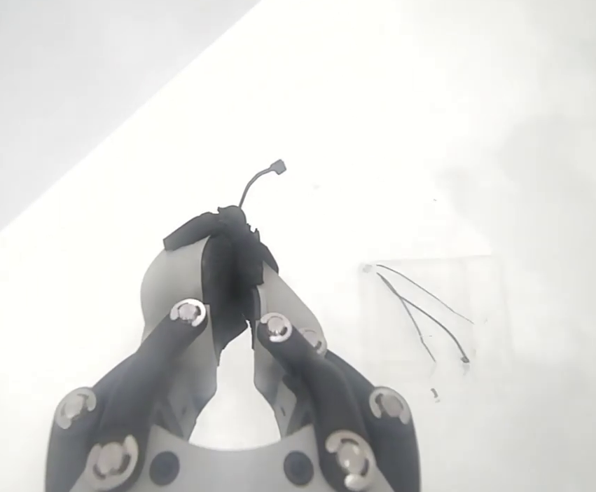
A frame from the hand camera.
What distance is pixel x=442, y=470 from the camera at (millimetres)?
Around 291mm.
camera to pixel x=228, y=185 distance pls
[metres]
Around 0.306m.
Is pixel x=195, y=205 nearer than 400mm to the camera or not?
Yes.
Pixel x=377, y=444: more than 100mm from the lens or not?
No.
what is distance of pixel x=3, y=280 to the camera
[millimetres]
Around 286mm.
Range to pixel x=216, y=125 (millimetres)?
Around 312mm.
